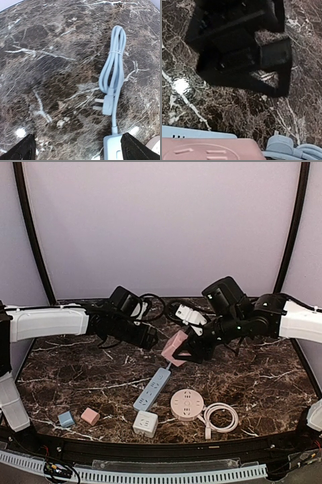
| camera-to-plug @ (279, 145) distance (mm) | 285 |
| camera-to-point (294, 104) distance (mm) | 350 |
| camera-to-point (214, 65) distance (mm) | 160 |
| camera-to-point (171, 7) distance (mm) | 393 |
